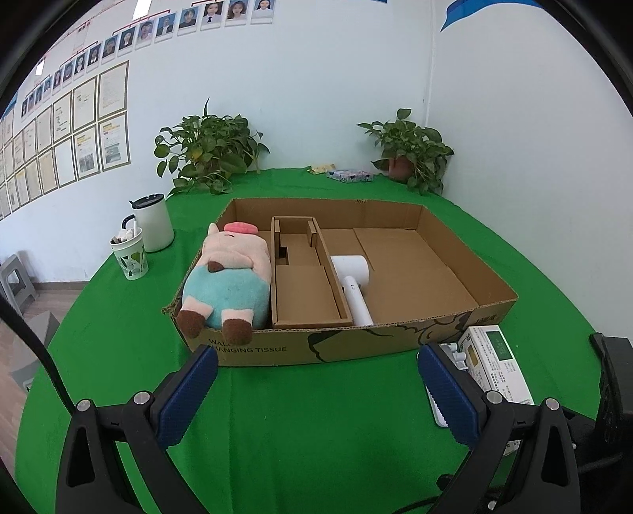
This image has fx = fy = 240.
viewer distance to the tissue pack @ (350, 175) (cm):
99.3
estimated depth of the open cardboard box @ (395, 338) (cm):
26.3
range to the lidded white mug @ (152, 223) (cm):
43.3
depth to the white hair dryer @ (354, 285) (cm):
33.5
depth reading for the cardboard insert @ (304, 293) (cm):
30.2
